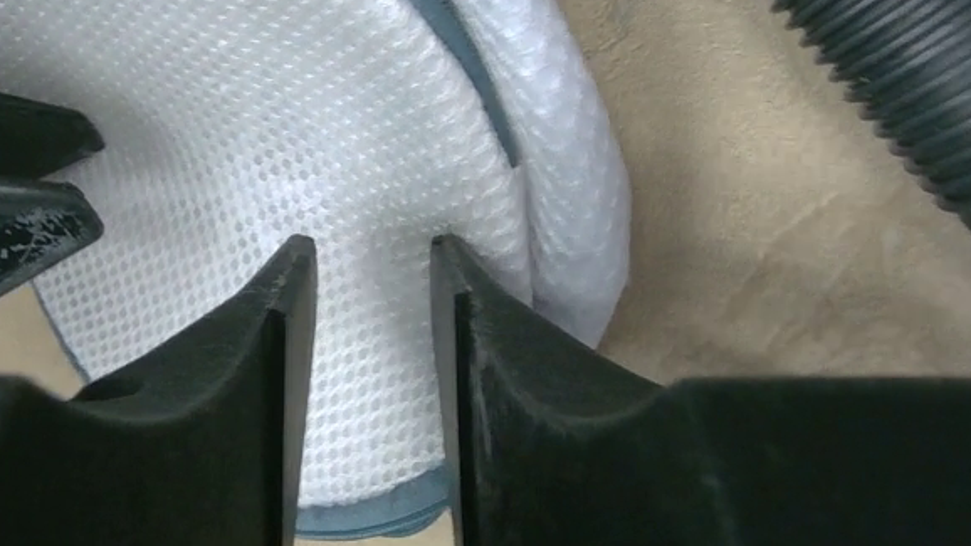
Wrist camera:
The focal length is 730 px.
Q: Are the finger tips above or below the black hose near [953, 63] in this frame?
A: below
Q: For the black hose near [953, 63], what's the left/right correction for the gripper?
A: right 0.077 m
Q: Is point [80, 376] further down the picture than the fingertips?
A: yes
